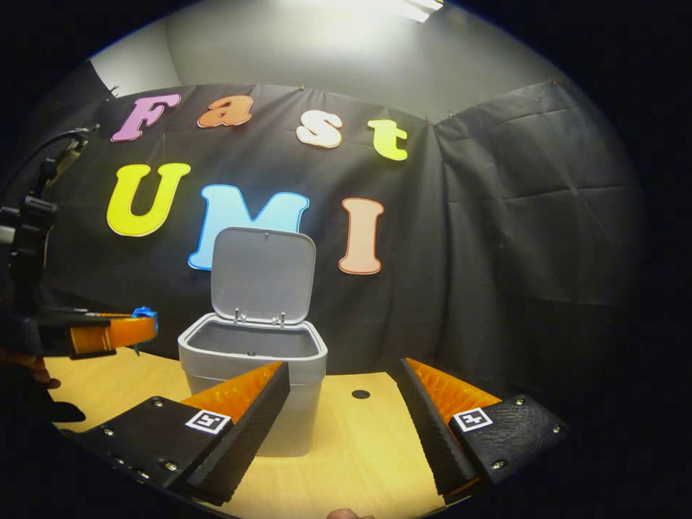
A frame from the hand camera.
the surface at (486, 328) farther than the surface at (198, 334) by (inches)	16.5
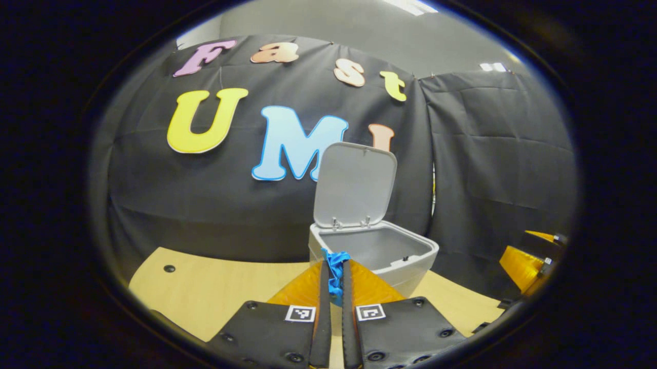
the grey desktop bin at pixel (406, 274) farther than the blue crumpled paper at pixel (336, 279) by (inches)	3.9
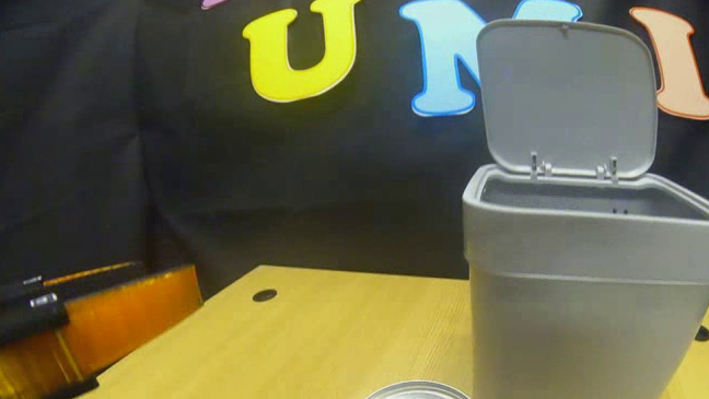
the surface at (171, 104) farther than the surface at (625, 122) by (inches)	20.6
